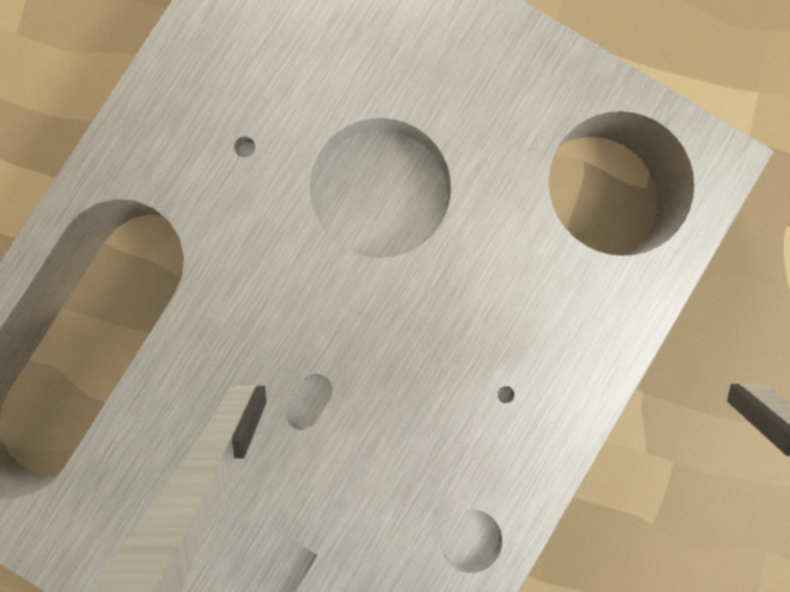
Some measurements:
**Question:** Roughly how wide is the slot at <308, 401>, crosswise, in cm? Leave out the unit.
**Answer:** 1

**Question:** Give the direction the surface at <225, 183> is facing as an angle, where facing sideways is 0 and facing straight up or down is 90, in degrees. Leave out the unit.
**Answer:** 90

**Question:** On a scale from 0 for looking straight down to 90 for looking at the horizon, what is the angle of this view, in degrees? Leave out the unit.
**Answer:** 3

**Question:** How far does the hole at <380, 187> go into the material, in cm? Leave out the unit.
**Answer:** 1

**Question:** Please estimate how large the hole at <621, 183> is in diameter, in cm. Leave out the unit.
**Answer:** 4

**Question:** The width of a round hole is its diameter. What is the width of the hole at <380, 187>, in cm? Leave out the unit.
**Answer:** 4

